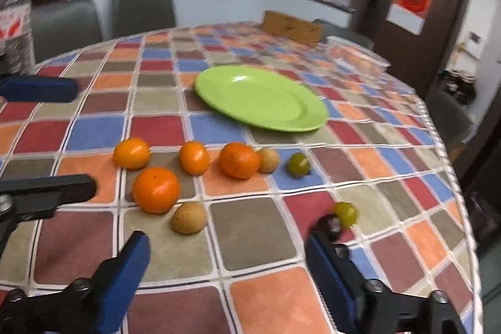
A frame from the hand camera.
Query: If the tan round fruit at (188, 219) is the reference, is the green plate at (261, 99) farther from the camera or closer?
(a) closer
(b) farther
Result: b
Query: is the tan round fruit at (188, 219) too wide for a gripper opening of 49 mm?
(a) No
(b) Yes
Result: a
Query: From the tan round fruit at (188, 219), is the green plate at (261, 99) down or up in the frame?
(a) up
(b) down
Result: a
